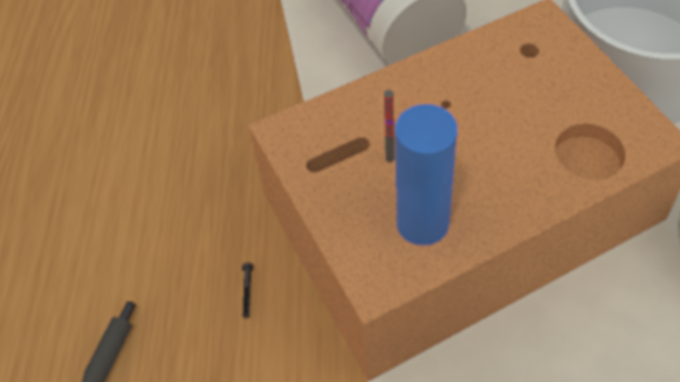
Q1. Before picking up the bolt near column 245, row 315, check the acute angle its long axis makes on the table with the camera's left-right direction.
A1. 88°

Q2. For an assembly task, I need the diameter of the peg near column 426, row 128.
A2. 24 millimetres

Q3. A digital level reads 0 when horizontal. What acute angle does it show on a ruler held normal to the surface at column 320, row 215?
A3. 90°

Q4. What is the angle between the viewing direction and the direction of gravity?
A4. 33°

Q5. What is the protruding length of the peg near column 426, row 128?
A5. 70 millimetres

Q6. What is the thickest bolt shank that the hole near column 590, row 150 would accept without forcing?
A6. 33 millimetres

